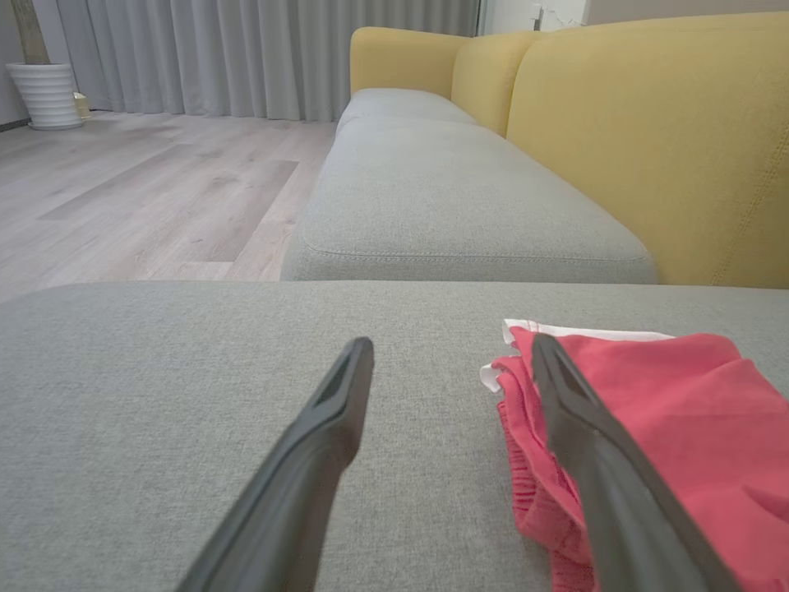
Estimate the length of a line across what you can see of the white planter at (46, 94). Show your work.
Actual size ≈ 27.7 cm
Endpoints: (23, 99), (72, 89)
Size in pixels = √((72 − 23)² + (99 − 89)²) = 50 px
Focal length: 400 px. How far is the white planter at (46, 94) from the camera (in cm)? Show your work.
Distance from the camera = focal length × actual size ÷ size in pixels = 400 × 27.7 ÷ 50 = 221.6 cm
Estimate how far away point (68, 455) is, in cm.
19.3
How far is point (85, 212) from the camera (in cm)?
135.8
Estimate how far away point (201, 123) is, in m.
2.850
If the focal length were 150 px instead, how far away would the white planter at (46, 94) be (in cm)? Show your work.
Distance from the camera = focal length × actual size ÷ size in pixels = 150 × 27.7 ÷ 50 = 83.1 cm
